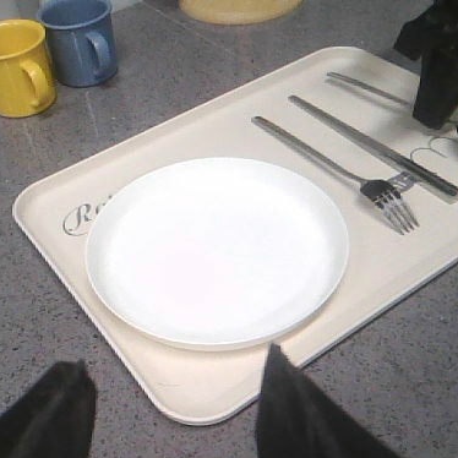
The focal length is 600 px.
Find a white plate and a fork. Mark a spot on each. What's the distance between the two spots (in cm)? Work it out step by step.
White plate: at (214, 254), depth ≈ 43.2 cm
Fork: at (377, 190), depth ≈ 44.6 cm
Offset in the image plane ≈ 13.0 cm
Depth offset = 44.6 - 43.2 = 1.4 cm
Total distance = √(offset in the image plane² + depth offset²) = √(13.0² + 1.4²) = 13.1 cm
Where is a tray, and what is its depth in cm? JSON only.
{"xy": [195, 386], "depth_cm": 36.3}
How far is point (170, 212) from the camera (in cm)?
46.7
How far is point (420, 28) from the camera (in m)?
0.42
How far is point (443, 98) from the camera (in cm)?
46.3
